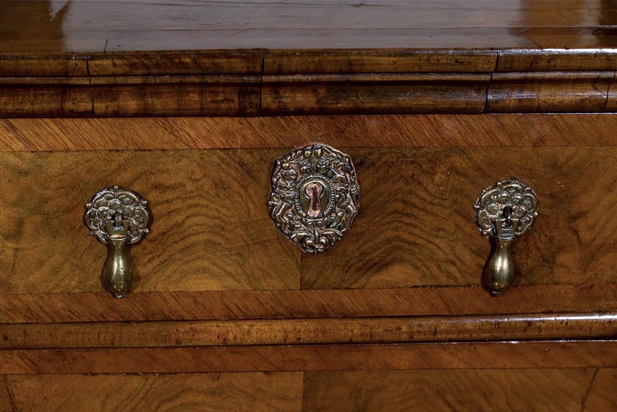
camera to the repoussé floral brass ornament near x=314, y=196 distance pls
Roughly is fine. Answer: The repoussé floral brass ornament near x=314, y=196 sits about 68 cm away.
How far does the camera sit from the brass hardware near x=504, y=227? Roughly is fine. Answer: Its depth is about 70 cm.
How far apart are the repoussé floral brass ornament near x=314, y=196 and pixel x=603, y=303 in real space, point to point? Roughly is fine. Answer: Looks like 20 cm.
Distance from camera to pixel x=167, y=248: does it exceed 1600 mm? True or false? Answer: False.
